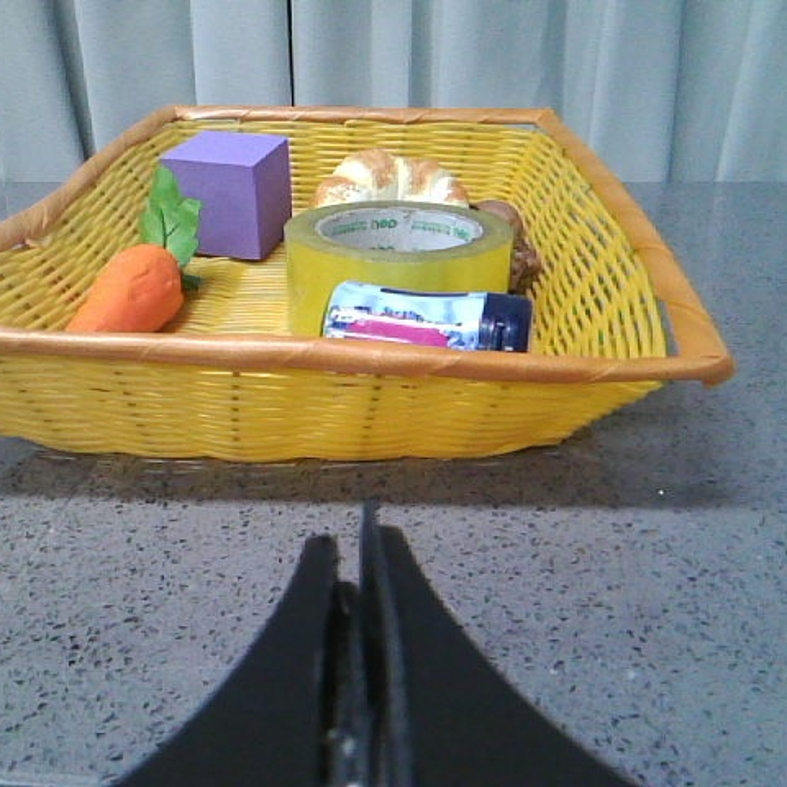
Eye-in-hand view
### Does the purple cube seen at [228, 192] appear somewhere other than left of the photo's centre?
no

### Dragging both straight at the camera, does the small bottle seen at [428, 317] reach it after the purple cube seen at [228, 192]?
no

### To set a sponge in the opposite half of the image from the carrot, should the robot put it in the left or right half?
right

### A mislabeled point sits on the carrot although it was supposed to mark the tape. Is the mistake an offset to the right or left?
left

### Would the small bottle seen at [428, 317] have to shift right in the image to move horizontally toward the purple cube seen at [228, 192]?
no

